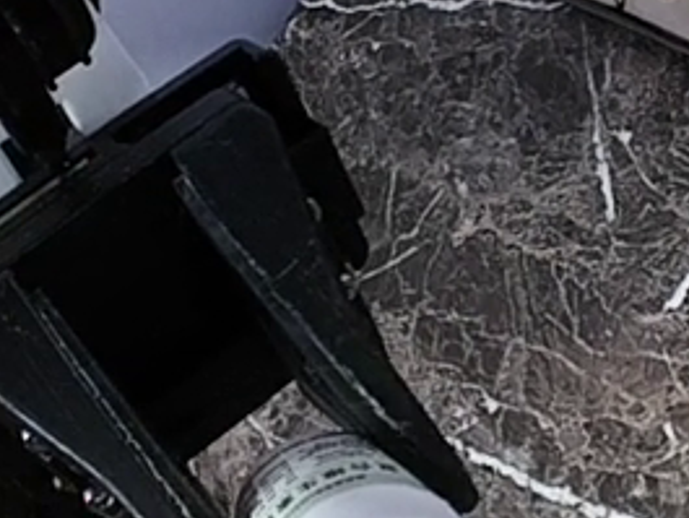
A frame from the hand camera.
What is the depth value of the point at (399, 50)? Reply in plain English. Answer: In this image, the depth of the point at (399, 50) is roughly 54.9 cm.
What is the depth value of the point at (271, 87)? Reply in plain English. Answer: In this image, the depth of the point at (271, 87) is roughly 18.4 cm.
What is the depth value of the point at (282, 251)? Reply in plain English. Answer: In this image, the depth of the point at (282, 251) is roughly 14.8 cm.
